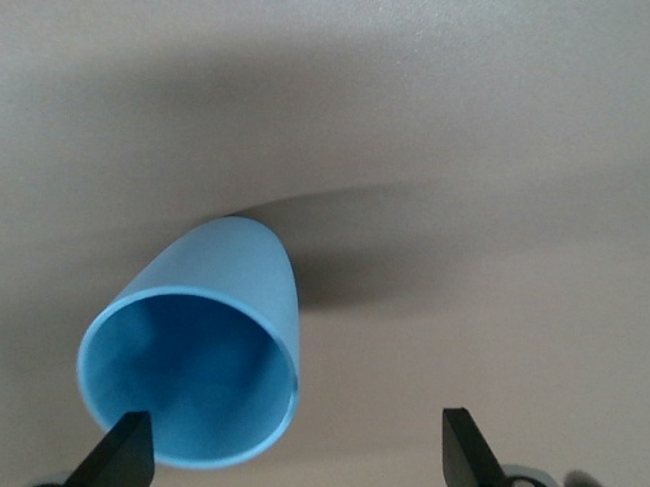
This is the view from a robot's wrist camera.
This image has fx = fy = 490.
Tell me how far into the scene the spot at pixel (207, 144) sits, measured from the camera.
Approximately 9.8 in.
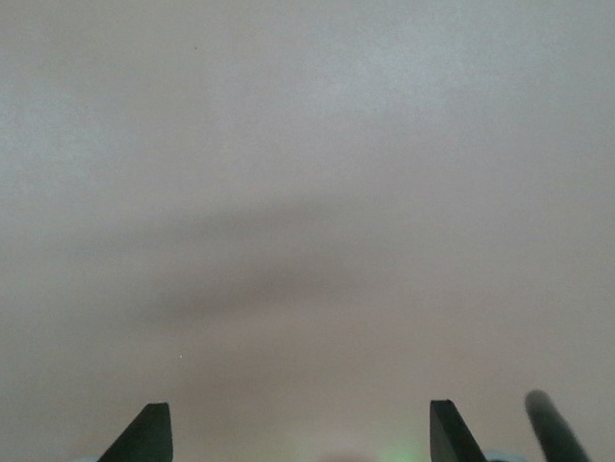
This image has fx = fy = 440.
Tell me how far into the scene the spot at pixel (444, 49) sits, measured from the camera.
Approximately 22.1 in.
